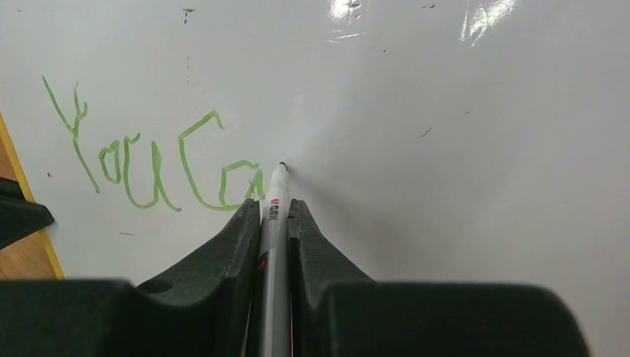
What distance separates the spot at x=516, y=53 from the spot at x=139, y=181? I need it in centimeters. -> That's roughly 18.8cm.
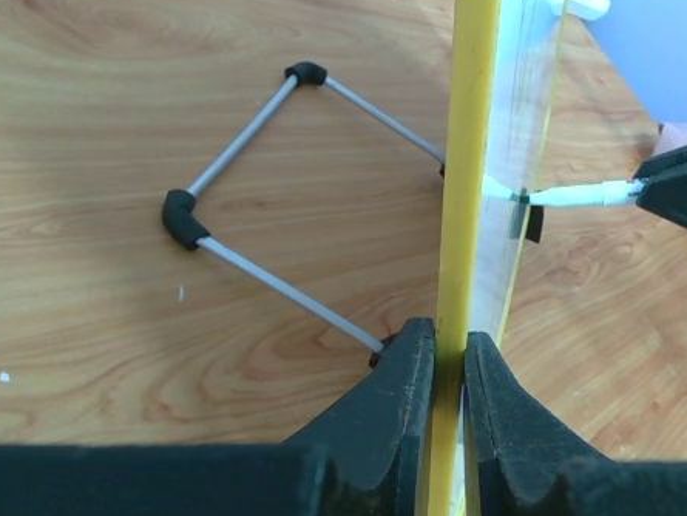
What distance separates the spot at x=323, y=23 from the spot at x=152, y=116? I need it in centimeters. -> That's roughly 16.5cm.
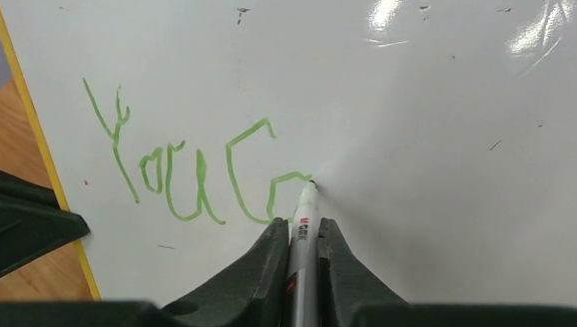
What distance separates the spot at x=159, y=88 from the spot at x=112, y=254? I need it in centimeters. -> That's roughly 11.3cm.
